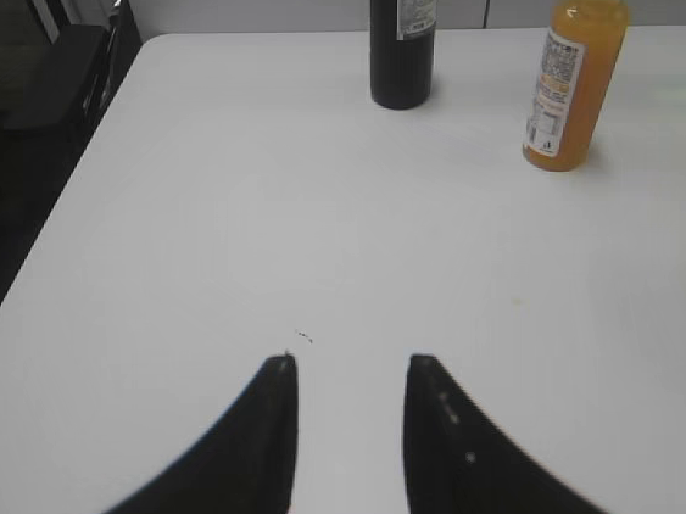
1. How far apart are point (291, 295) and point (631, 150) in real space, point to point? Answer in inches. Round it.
Best guess: 13 inches.
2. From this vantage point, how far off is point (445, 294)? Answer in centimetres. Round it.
Approximately 43 centimetres.
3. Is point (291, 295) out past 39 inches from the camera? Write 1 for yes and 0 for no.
0
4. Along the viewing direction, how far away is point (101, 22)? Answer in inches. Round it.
54 inches, roughly.
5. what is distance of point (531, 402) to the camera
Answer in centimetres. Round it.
About 37 centimetres.
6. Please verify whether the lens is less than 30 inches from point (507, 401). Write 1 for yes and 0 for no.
1
